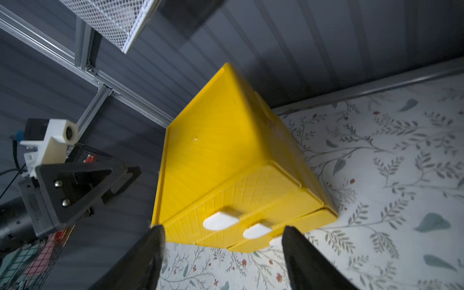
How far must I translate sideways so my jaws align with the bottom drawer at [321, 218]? Right by 0.144 m
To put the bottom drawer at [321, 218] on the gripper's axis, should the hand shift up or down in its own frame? Down
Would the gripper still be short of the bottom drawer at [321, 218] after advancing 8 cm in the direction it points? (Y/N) Y
